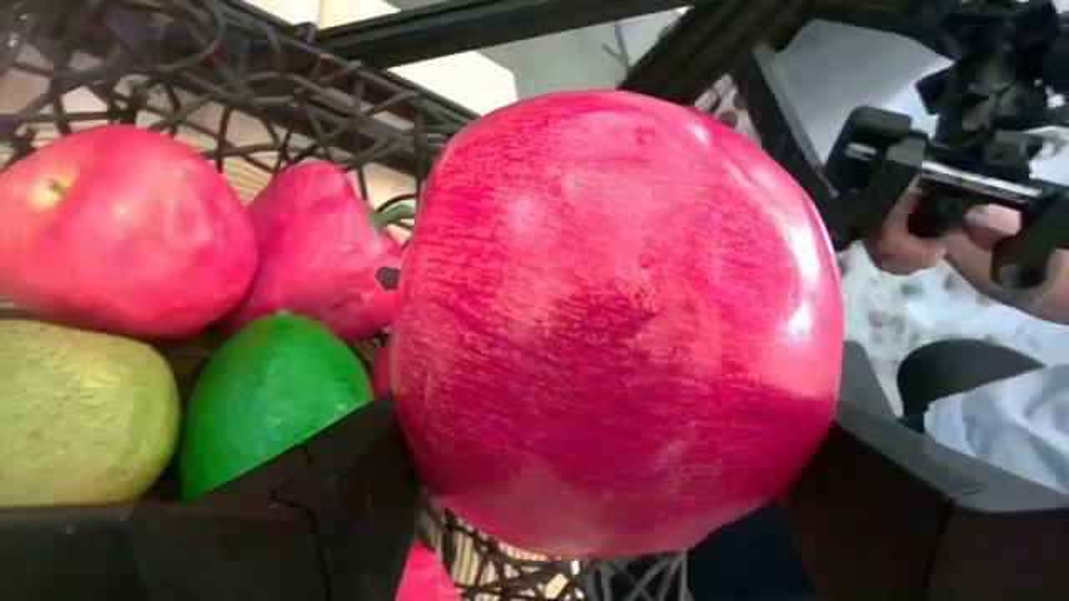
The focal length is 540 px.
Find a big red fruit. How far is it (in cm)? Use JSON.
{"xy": [618, 318], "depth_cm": 7.1}
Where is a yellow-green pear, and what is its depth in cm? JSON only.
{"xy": [75, 409], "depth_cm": 14.1}
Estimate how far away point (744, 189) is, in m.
0.075
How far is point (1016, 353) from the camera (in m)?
1.054
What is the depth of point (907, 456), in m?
0.068
